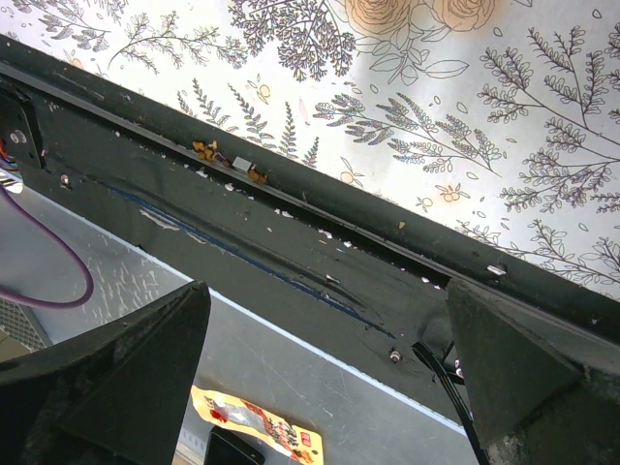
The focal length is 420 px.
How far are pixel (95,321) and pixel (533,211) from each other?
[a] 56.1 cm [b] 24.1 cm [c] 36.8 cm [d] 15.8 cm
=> a
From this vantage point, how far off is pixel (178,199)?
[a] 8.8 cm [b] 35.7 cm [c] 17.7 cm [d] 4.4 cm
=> b
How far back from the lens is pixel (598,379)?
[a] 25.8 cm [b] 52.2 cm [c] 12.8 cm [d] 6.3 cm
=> d
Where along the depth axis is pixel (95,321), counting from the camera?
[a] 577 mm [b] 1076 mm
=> a
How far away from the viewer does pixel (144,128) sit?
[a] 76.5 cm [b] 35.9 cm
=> b
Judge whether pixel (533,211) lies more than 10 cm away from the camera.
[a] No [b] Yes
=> b
